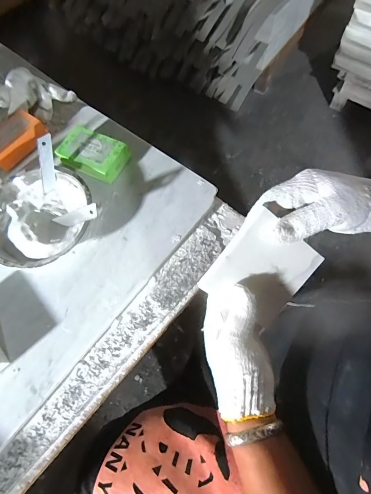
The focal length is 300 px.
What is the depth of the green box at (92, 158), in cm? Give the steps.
Endpoints: (62, 141), (124, 167)
Actual span ≈ 10.2 cm
Apparent span = √((124 - 62)² + (167 - 141)²) = 67 px
Distance = focal length × actual span / apparent span = 300 × 10.2 / 67 = 45.7 cm
